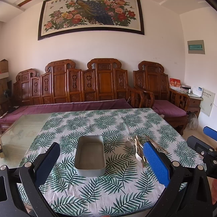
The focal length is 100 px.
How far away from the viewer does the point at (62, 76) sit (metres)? 1.43 m from the camera.
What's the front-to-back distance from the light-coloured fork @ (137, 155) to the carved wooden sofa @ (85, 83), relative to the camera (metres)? 1.06 m behind.
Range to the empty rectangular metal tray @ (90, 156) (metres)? The camera is 0.44 m from the empty rectangular metal tray @ (90, 156).
